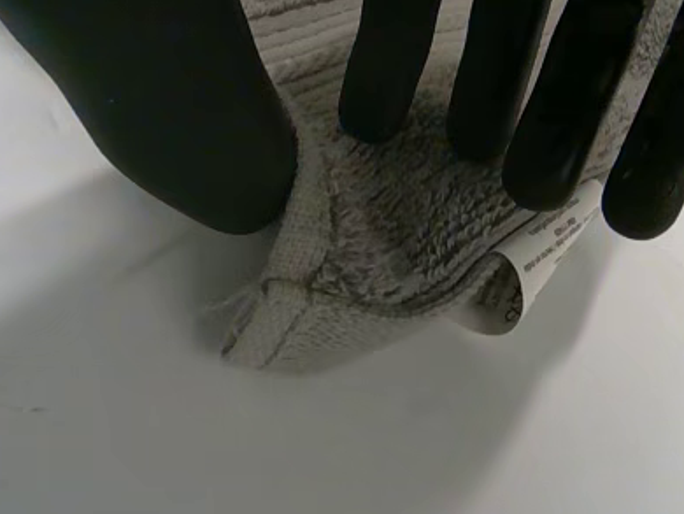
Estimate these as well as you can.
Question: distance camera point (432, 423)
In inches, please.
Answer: approx. 5.0 in

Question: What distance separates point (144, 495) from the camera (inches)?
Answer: approx. 4.4 in

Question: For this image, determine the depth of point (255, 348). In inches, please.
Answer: approx. 5.0 in

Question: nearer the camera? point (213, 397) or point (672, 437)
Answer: point (213, 397)

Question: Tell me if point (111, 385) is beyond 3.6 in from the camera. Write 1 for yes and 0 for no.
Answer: 1

